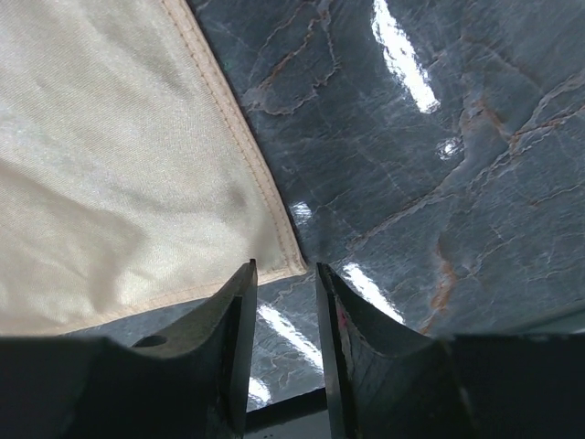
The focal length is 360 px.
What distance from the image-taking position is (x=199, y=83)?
117mm

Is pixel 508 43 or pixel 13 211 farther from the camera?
pixel 13 211

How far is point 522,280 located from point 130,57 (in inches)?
7.04

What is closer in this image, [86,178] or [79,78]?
[79,78]

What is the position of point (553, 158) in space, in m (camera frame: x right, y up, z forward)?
(0.093, 0.022, 0.125)

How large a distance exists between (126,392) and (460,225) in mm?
136

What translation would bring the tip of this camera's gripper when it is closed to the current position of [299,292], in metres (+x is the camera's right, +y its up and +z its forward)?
(0.006, -0.013, 0.021)

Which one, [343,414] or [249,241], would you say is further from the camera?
[249,241]

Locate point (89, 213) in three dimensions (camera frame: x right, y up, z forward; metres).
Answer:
(-0.086, 0.003, 0.151)

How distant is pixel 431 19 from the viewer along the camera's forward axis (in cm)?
10.3

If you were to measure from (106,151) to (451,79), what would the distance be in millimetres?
123

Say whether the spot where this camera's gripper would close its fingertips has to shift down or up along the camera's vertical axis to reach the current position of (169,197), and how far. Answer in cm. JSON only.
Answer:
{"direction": "up", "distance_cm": 3.0}

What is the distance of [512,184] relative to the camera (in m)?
0.13

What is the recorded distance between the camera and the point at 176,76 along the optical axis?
0.12 meters

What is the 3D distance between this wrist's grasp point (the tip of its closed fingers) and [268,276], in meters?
0.02

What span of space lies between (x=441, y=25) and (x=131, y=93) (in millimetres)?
101

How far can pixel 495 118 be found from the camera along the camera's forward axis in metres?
0.12

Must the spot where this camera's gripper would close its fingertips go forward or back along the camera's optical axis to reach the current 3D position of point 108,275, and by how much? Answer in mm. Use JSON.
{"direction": "forward", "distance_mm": 23}

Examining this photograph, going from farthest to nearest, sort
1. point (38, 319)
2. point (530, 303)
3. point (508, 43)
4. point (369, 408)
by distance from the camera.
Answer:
point (38, 319) → point (530, 303) → point (508, 43) → point (369, 408)

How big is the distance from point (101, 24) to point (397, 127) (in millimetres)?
100

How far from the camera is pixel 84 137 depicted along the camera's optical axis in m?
0.13

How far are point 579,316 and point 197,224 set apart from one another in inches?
7.17

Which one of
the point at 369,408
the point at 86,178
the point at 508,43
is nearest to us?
the point at 369,408

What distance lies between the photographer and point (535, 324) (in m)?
0.17

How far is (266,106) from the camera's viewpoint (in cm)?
12.0

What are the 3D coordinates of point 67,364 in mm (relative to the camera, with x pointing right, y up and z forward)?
(-21, -13, 33)

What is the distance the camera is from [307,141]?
0.13 meters
